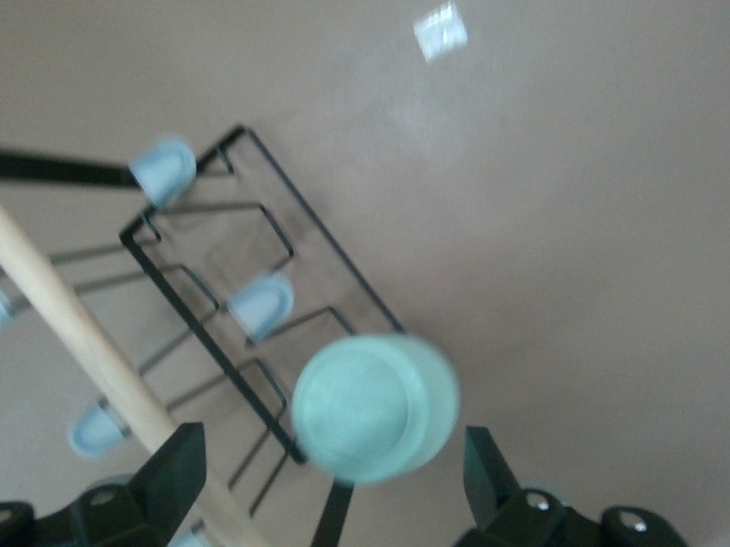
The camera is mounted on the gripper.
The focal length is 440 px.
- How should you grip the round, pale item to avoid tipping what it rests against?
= Gently, by its sides
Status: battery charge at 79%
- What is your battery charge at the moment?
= My battery charge is at 79%.
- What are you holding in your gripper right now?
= Nothing, it looks empty
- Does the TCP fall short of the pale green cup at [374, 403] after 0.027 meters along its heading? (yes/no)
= Yes.
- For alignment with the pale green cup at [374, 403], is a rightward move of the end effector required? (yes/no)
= Yes.
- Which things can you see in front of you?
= Black wire rack, pale green cup, light blue end caps, wooden rod, small shiny square
